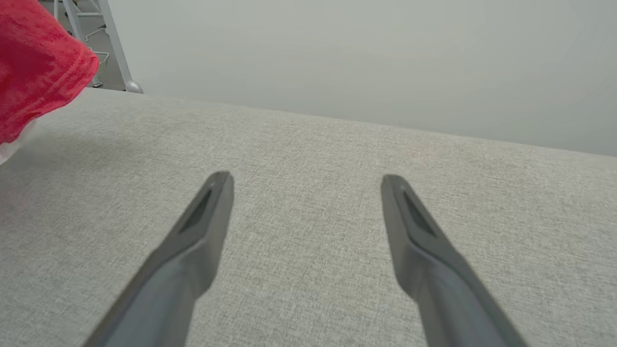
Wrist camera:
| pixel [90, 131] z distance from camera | 34.2 cm |
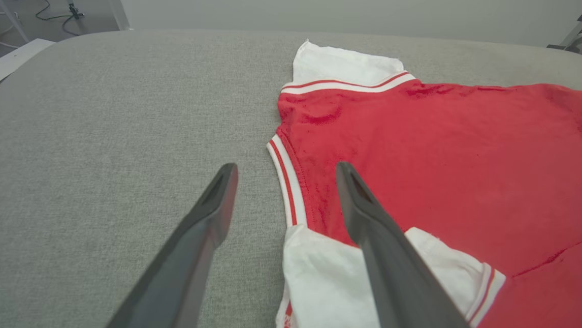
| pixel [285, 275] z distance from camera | 14.9 cm |
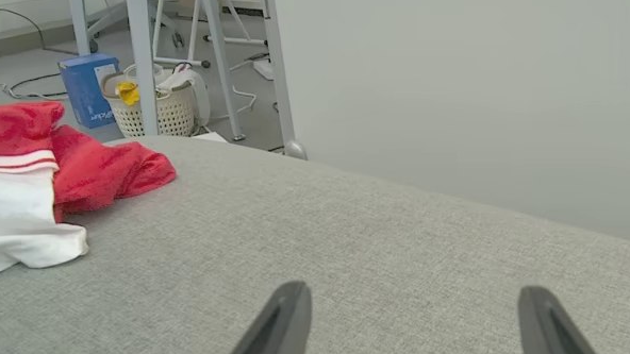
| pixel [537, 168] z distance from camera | 52.5 cm |
